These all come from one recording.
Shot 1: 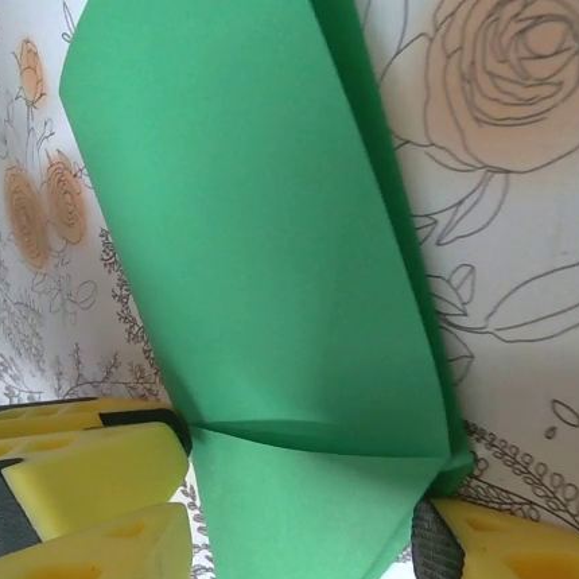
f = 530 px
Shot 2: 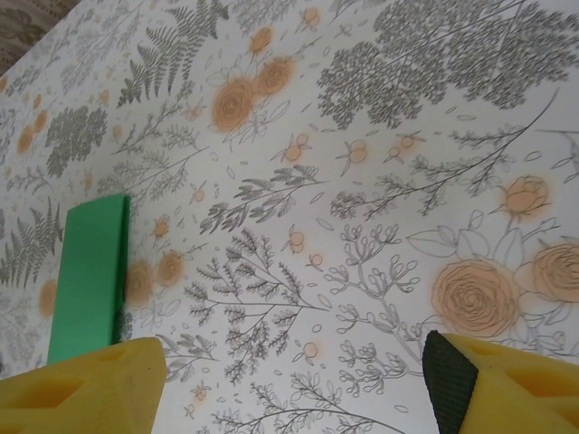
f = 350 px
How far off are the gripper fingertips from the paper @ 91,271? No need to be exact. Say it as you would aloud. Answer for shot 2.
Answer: three hundred one millimetres
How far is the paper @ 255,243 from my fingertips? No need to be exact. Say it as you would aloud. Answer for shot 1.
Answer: fifty-three millimetres
